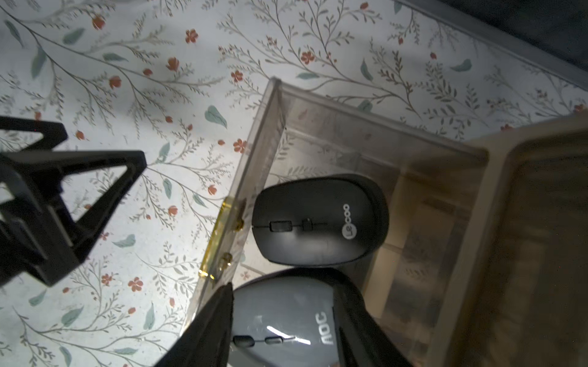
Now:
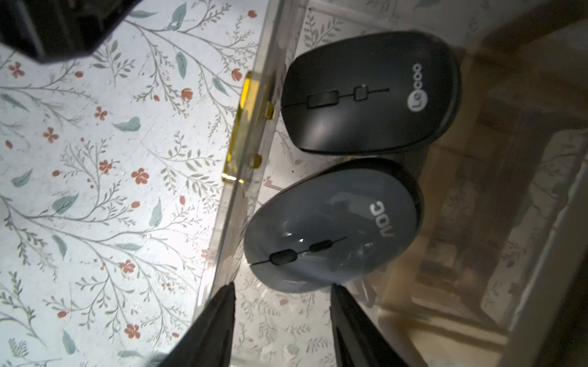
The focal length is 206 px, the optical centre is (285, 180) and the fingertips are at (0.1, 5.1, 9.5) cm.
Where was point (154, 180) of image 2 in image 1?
[147, 286]
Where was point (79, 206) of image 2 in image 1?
[83, 318]
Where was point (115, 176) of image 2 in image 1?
[114, 287]
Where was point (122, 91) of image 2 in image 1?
[121, 215]
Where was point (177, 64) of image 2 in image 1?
[164, 188]
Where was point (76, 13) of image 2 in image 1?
[72, 246]
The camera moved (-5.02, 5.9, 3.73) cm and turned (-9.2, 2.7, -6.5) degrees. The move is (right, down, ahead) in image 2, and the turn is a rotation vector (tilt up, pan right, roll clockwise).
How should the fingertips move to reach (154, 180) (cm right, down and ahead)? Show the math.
Same point in image 1: (147, 286)
Lens distortion: small, but non-square pixels can throw off triangulation
Estimated depth ≈ 21.5 cm
Right of the camera = (x − centre x) × depth ÷ focal length = (154 − 285) × 21.5 ÷ 206 = -13.7 cm
Down from the camera = (y − centre y) × depth ÷ focal length = (180 − 180) × 21.5 ÷ 206 = 0.0 cm
Offset = (right, down, depth) − fingertips = (-13.7, 0.0, 21.5) − (0.1, 5.1, 9.5) = (-13.8, -5.1, 12.0) cm
Between the fingers? no
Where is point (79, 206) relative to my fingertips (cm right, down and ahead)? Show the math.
Same point in image 1: (83, 318)
Lens distortion: small, but non-square pixels can throw off triangulation
Estimated depth ≈ 21.5 cm
Right of the camera = (x − centre x) × depth ÷ focal length = (79 − 285) × 21.5 ÷ 206 = -21.5 cm
Down from the camera = (y − centre y) × depth ÷ focal length = (206 − 180) × 21.5 ÷ 206 = 2.7 cm
Offset = (right, down, depth) − fingertips = (-21.5, 2.7, 21.5) − (0.1, 5.1, 9.5) = (-21.6, -2.4, 12.0) cm
Between the fingers? no
